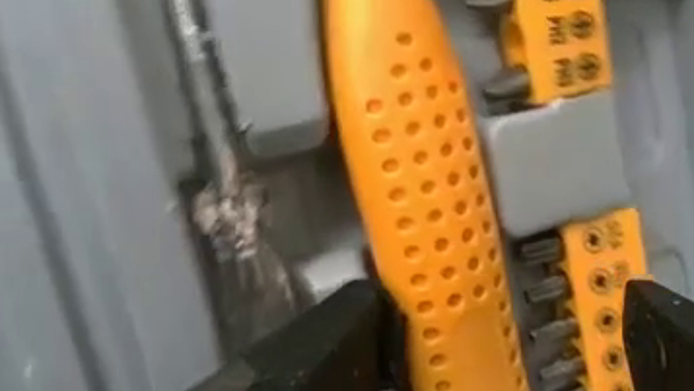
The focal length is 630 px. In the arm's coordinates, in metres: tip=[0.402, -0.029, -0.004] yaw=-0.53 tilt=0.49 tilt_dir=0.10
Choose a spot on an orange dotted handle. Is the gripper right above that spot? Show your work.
Orange dotted handle: at (436, 230)
Going straight down, the gripper lands at: (498, 304)
Offset right in the picture ≈ -0.015 m
Offset up in the picture ≈ 0.014 m
Picture right, in the arm's axes = (cos(yaw), sin(yaw)) = (cos(-0.53), sin(-0.53)) = (0.863, -0.506)
Picture up, in the arm's axes = (-sin(yaw), cos(yaw)) = (0.506, 0.863)
Move = offset right × picture right + offset up × picture up = -0.015 × (0.863, -0.506) + 0.014 × (0.506, 0.863) = (-0.006, 0.020) m
New position = tip + move = (0.402, -0.029) + (-0.006, 0.020) = (0.396, -0.009) m
Length of the move = √((-0.006)² + 0.020²) = 0.021 m
Lined up (within 0.02 m)? 0.021 ≥ 0.02, so no
